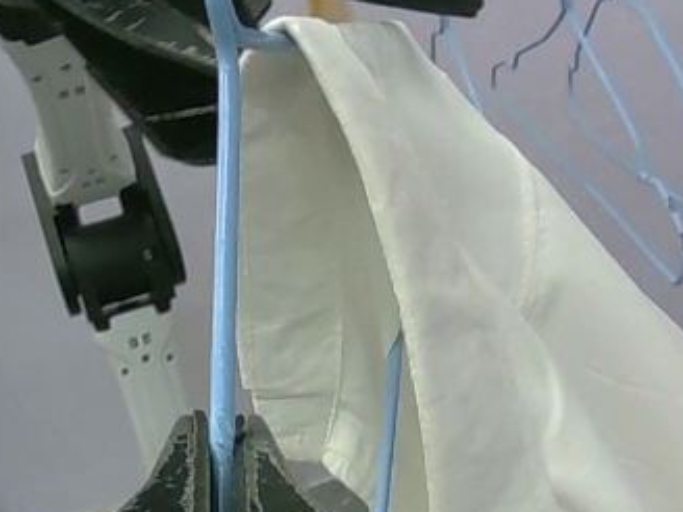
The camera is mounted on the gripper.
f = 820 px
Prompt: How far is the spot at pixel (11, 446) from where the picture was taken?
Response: 34.8 inches

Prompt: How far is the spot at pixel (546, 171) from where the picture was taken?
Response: 39.2 inches

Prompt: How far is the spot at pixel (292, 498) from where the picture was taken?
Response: 3.8 inches

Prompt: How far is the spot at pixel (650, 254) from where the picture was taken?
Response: 41.4 inches

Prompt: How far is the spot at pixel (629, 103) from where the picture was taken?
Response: 39.8 inches

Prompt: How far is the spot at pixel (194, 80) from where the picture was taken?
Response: 9.5 inches

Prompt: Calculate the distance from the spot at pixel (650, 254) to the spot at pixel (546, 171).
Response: 7.1 inches

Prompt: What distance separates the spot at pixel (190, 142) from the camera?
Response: 10.5 inches

